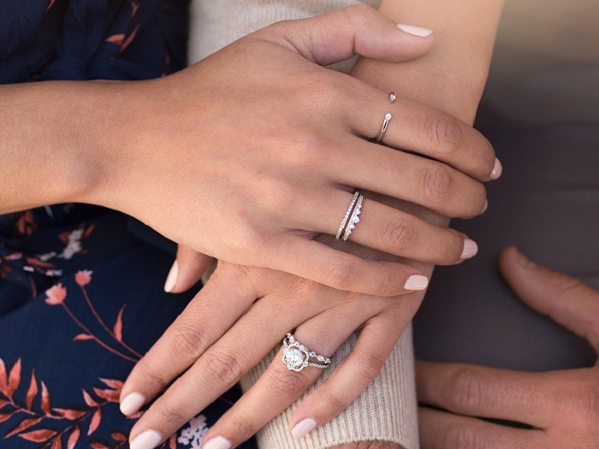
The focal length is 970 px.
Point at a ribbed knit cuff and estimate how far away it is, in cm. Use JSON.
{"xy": [358, 416], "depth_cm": 42.1}
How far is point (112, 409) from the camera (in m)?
0.431
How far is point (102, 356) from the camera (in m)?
0.441
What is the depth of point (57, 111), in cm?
40.9
